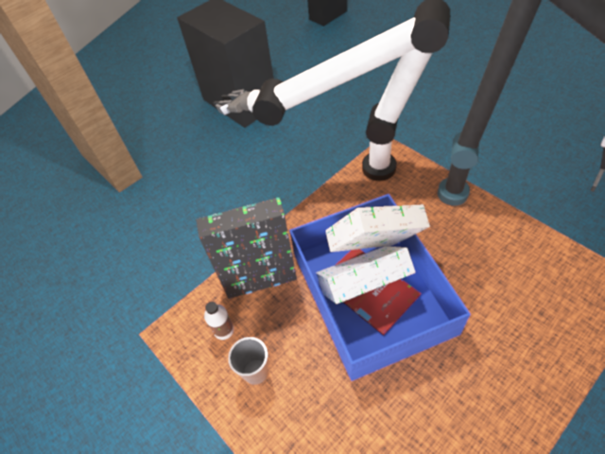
1. Distance of the bottle at <218, 321> from the lens? Report lengths in centimetres. Digits only.
109
2. Who's closer to the camera, pixel <66, 350> or the box at <376, 227>?
box at <376, 227>
3. Would you say pixel <276, 115> or pixel <22, 291> is farther from the camera?
pixel <22, 291>
4. Pixel <62, 245> is how far from the camera? Report lengths in centimetres. Digits only.
245
5. If you measured from the camera, would pixel <316, 263> or pixel <426, 119> be closer?
pixel <316, 263>
